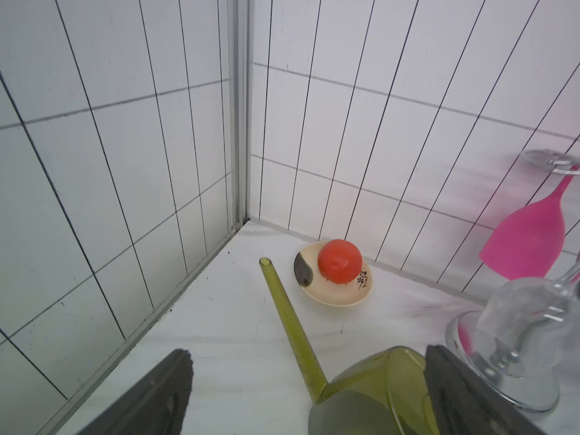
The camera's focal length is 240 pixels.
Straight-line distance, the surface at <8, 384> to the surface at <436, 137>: 24.4 in.
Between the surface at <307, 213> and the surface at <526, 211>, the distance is 14.4 in.
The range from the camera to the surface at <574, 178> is 13.1 in.
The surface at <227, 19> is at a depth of 16.0 in.
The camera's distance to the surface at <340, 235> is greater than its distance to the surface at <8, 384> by 11.5 in.
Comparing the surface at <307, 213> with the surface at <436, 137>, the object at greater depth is the surface at <307, 213>.
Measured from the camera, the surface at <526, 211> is 13.7 in away.
